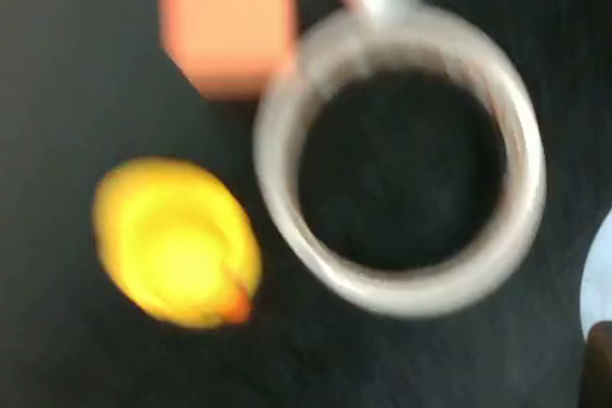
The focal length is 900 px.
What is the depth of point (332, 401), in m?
0.308
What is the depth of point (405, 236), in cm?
31.5
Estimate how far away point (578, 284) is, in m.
0.310
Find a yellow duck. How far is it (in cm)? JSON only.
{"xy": [178, 245], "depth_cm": 29.7}
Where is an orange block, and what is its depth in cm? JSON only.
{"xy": [225, 12], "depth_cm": 30.0}
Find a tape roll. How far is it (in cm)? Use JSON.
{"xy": [400, 178], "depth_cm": 32.0}
